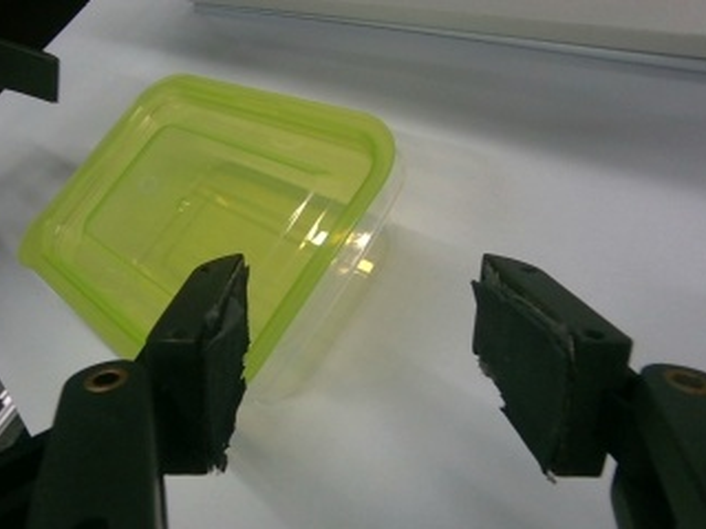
[request] Looking at this photo, would you say the point at (563, 508) is nearer to the camera than the point at (662, 73)? Write 1 for yes and 0 for no.
[reply] 1
[request] what depth is the point at (632, 424) at
(in centimetres) Tell me briefly.
[reply] Around 6.8 cm.
[request] Which one is closer up, the point at (20, 188) or the point at (618, 208)? Tell me briefly.
[reply] The point at (618, 208), by the look of it.
